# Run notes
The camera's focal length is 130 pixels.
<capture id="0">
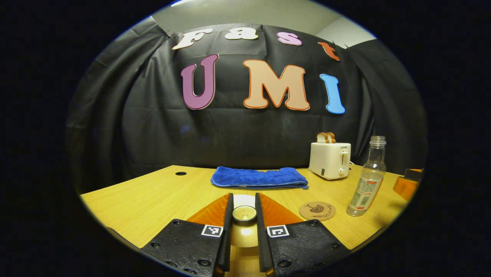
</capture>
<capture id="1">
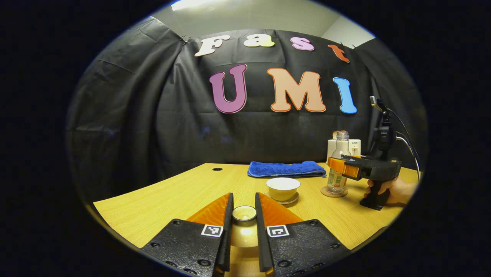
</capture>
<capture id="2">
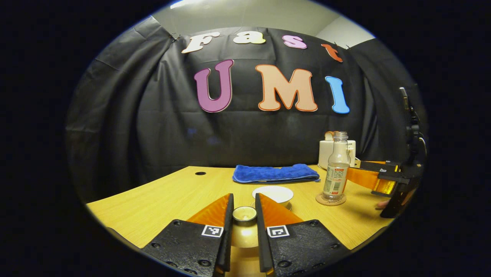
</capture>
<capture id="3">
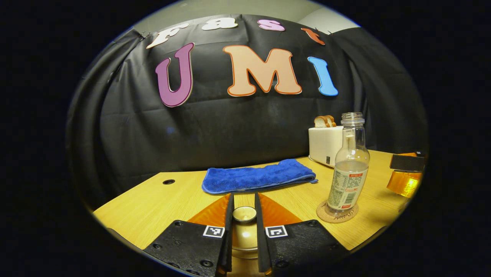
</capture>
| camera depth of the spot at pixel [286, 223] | 0.074 m |
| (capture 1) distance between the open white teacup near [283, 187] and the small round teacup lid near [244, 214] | 0.187 m |
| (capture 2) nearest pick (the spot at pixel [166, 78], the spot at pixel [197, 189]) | the spot at pixel [197, 189] |
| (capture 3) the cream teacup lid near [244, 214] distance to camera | 0.104 m |
